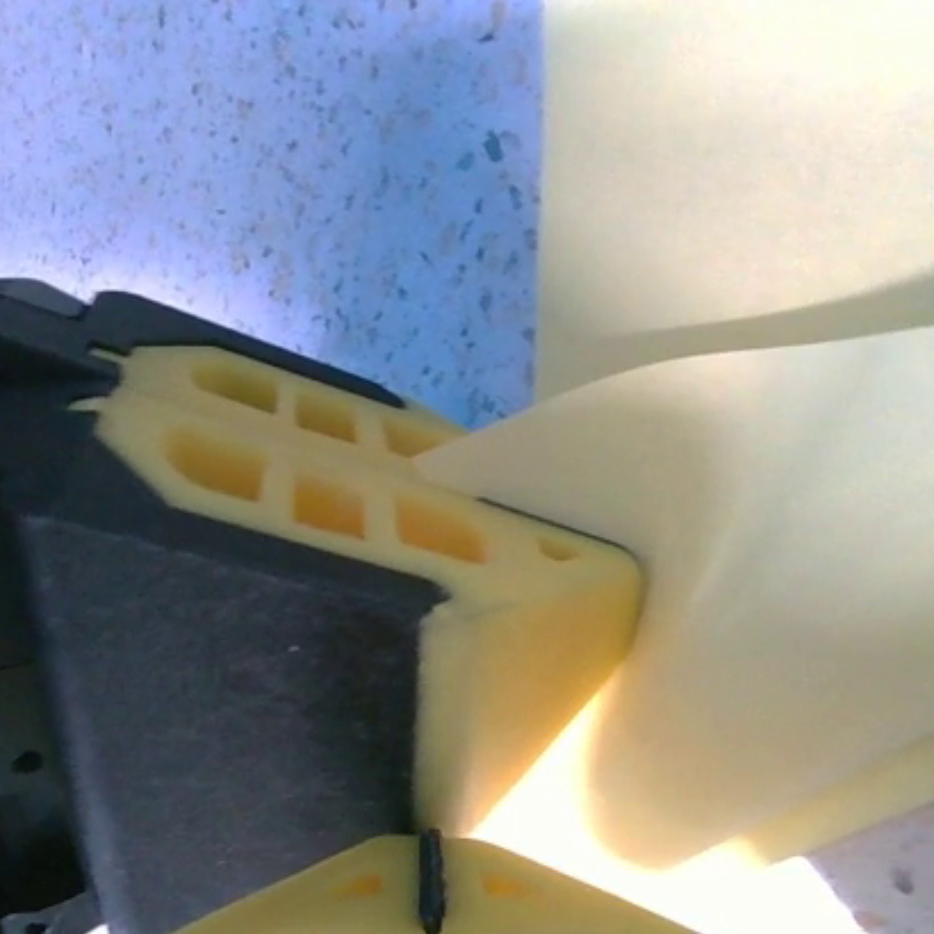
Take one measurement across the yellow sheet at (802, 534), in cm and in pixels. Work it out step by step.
True size ≈ 5.0 cm
Edges: (778, 350), (841, 833)
Size in pixels = √((841 − 778)² + (833 − 350)²) = 487 px
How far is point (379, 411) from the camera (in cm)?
11.2
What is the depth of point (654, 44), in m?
0.102
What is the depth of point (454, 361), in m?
0.137
